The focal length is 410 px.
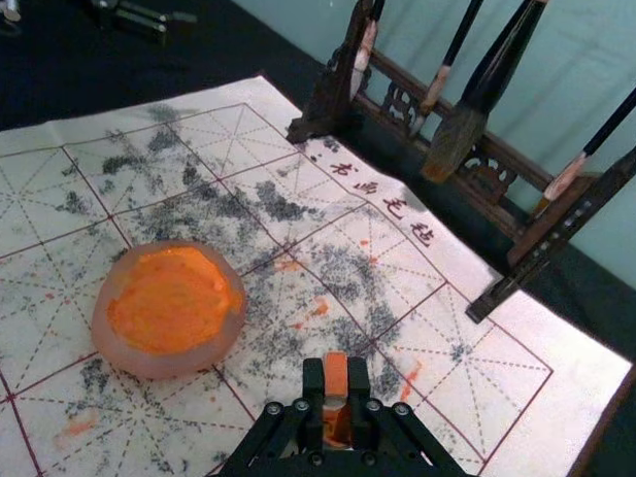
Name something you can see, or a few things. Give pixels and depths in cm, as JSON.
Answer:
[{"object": "ink dish", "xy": [164, 362], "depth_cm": 23.6}, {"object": "orange block", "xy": [337, 371], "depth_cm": 15.9}]

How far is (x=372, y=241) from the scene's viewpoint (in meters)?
0.348

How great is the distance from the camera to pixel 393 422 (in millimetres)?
137

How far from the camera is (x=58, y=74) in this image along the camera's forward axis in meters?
0.423

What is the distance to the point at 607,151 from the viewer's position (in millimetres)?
363

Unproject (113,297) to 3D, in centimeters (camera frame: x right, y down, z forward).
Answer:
(-12.9, 3.7, 25.5)

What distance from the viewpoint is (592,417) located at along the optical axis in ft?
0.921

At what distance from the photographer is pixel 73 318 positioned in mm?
256

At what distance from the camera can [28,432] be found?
21.1 centimetres

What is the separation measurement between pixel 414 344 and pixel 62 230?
27.4 cm

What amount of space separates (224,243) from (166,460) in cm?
15.9

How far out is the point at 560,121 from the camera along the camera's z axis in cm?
38.5

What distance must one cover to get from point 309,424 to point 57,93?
1.395 ft

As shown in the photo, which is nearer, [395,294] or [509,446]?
[509,446]

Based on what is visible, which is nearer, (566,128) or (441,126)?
(441,126)

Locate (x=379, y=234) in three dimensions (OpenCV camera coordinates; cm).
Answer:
(5.4, -0.4, 35.6)

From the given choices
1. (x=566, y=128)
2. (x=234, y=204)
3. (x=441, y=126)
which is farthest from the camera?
(x=566, y=128)

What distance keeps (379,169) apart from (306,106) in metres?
0.100
